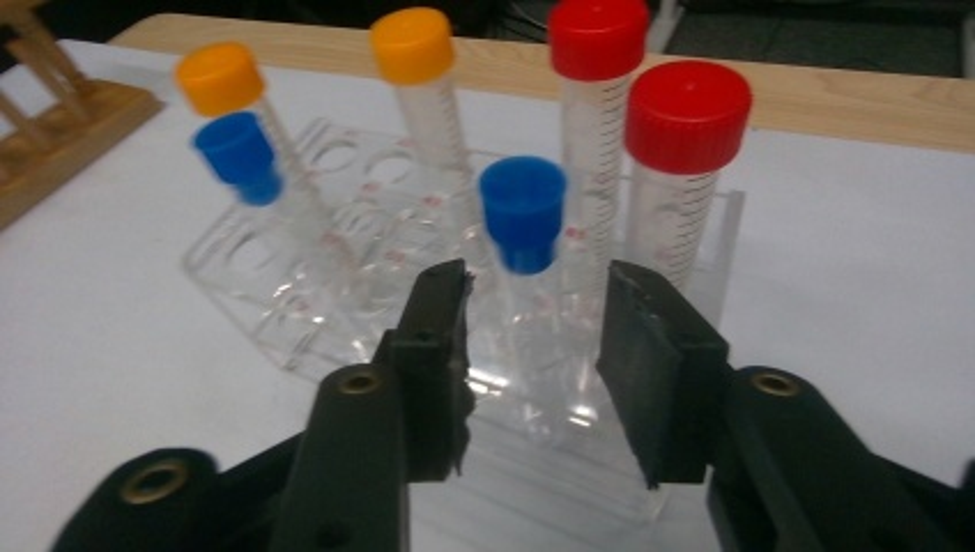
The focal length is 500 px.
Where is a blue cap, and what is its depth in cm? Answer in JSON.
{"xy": [523, 182], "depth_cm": 8.9}
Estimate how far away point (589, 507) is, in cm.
16.4
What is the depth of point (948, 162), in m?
0.231
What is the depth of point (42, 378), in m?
0.229
